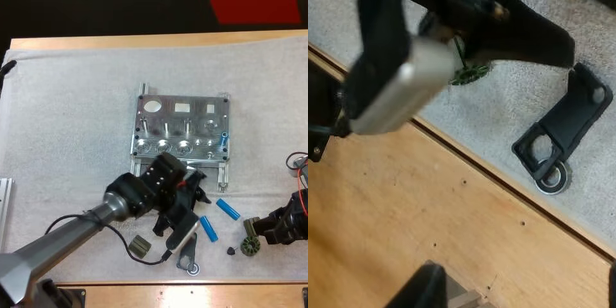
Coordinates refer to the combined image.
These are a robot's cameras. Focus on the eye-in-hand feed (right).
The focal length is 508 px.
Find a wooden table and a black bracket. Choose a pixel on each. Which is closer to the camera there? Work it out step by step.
Wooden table: pixel (437, 221), depth ≈ 48.5 cm
Black bracket: pixel (566, 130), depth ≈ 40.8 cm
Compare the depths: 40.8 < 48.5
Closer: black bracket
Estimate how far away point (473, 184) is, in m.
0.466
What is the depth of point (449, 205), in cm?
47.8
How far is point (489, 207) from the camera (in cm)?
45.7
